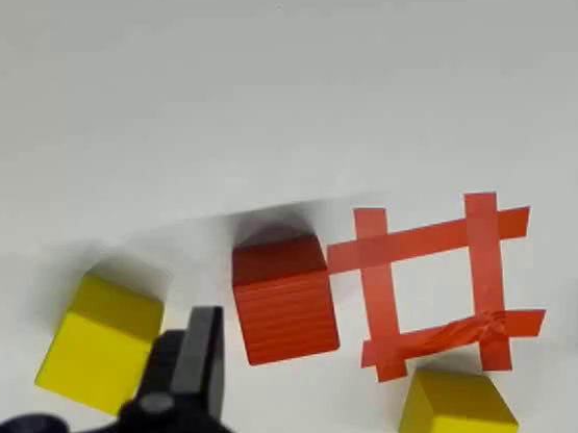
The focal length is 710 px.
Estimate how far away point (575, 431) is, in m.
0.46
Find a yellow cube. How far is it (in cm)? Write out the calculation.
Pixel: (101, 337)
Endpoints: (77, 403), (125, 287)
Apparent span = sqrt((125 - 77)^2 + (403 - 287)^2) = 126 px
True span ≈ 6.8 cm
Distance = focal length * true span / apparent span = 710 * 6.8 / 126 = 38.3 cm
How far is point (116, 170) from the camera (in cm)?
38.7
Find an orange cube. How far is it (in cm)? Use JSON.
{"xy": [284, 291], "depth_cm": 36.0}
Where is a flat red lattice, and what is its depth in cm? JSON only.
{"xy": [440, 287], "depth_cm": 42.3}
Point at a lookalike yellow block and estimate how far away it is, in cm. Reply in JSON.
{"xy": [460, 425], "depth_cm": 39.7}
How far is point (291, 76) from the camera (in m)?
0.38
